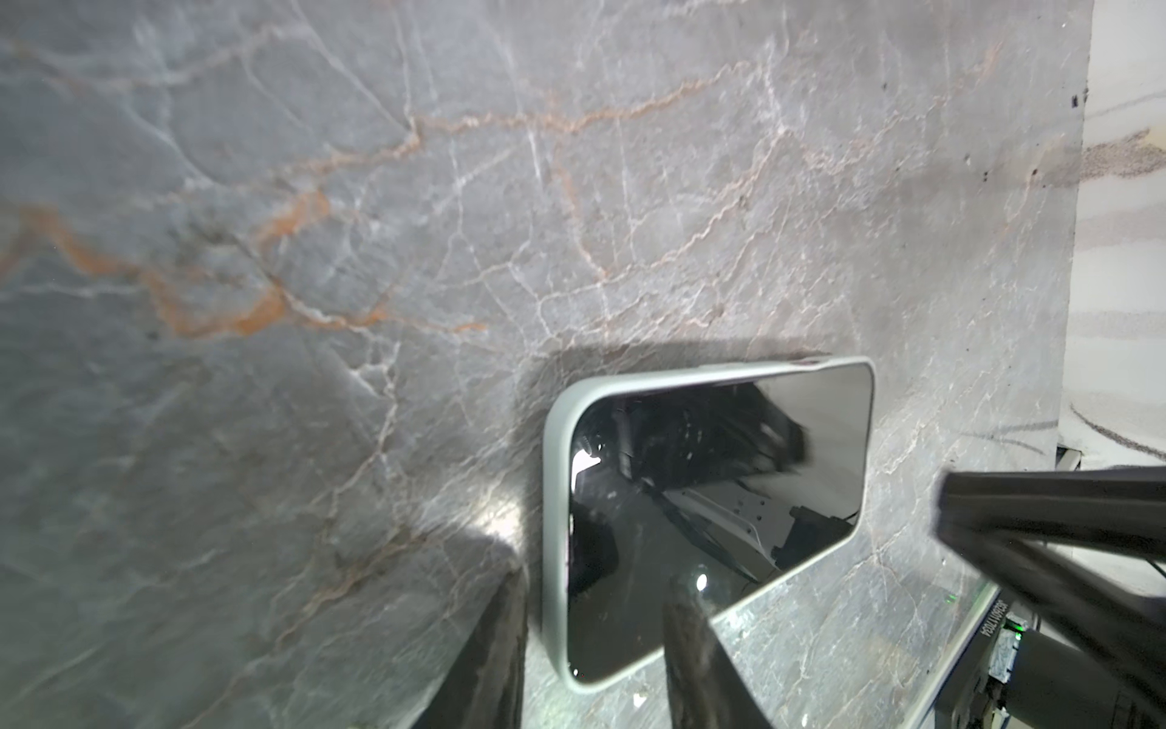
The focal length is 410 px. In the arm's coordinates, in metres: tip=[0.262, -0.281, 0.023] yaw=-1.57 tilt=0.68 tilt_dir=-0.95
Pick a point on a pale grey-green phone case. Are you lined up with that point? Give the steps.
Pale grey-green phone case: at (556, 506)
Going straight down, the gripper lands at: (583, 585)
Offset right in the picture ≈ -0.007 m
Offset up in the picture ≈ 0.019 m
Picture right, in the arm's axes = (cos(yaw), sin(yaw)) = (cos(-1.57), sin(-1.57)) = (0.001, -1.000)
Picture up, in the arm's axes = (-sin(yaw), cos(yaw)) = (1.000, 0.001)
Move = offset right * picture right + offset up * picture up = -0.007 * (0.001, -1.000) + 0.019 * (1.000, 0.001) = (0.019, 0.007) m
Target = tip + move = (0.262, -0.281) + (0.019, 0.007) = (0.281, -0.274) m
Distance to move = sqrt(0.019^2 + 0.007^2) = 0.02025 m
Lined up (within 0.02 m)? 0.02025 >= 0.02, so no
